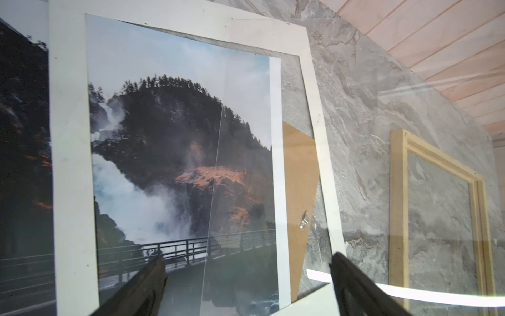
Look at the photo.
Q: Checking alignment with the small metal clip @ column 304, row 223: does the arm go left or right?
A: right
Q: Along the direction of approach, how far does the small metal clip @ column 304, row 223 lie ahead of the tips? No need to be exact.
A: roughly 11 centimeters
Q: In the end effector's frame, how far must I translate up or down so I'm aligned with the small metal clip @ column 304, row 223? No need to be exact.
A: down: 8 centimeters
